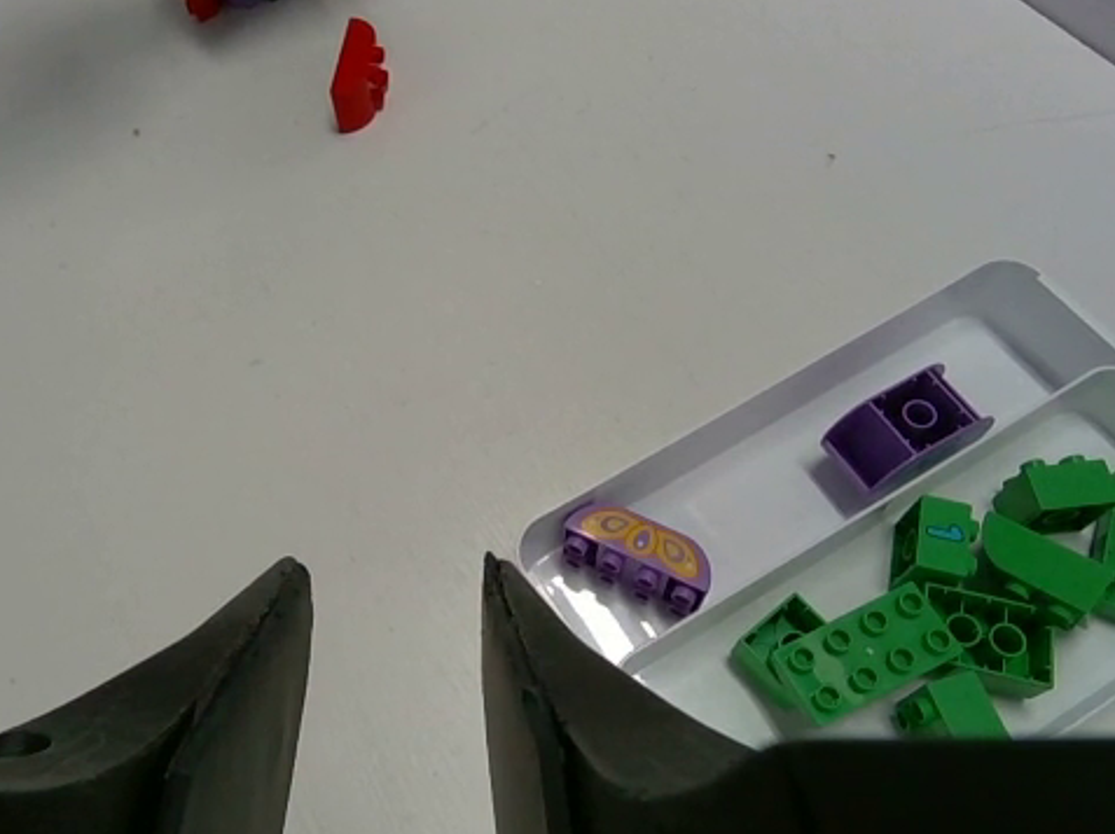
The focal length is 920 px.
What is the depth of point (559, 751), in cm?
7.6
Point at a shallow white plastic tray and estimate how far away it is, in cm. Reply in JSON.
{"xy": [751, 487], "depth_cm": 41.3}
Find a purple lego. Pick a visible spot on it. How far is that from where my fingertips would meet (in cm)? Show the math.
Where the fingertips would meet: at (394, 580), depth ≈ 14.9 cm
Purple lego: at (912, 424), depth ≈ 37.2 cm
Ahead = object depth - fingertip depth = 37.2 - 14.9 = 22.3 cm
Right of the fingertips ≈ 20.2 cm
Down from the fingertips ≈ -3.9 cm
Total distance = √(ahead² + right² + down²) = √(22.3² + 20.2² + (-3.9)²) = 30.3 cm
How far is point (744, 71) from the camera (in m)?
0.532
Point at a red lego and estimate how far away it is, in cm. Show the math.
Pixel: (363, 78)
Edge pixels: (348, 131), (373, 29)
Apparent size = √((373 - 348)² + (131 - 29)²) = 105 px
True size ≈ 6.1 cm
Depth = focal length × true size / apparent size = 920 × 6.1 / 105 = 53.4 cm
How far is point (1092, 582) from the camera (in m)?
0.335
